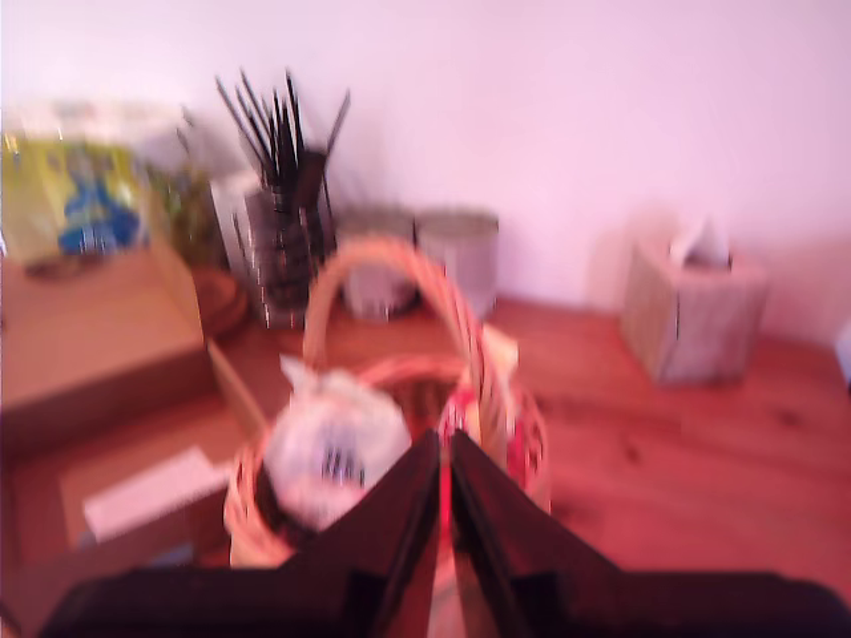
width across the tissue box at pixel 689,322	5.4 inches
